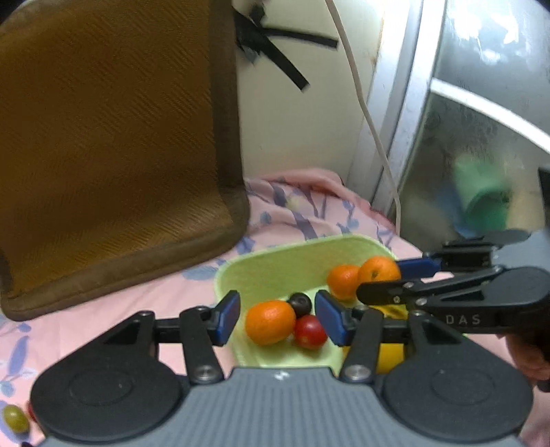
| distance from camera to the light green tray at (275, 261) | 22.8 centimetres. |
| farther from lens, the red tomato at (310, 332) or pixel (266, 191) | Pixel (266, 191). |
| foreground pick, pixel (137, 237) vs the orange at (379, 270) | The orange at (379, 270). |
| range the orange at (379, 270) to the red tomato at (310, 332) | 7.7 centimetres. |
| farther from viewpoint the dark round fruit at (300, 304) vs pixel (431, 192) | Pixel (431, 192). |
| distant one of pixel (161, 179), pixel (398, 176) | Pixel (398, 176). |
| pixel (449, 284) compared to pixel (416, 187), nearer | Pixel (449, 284). |
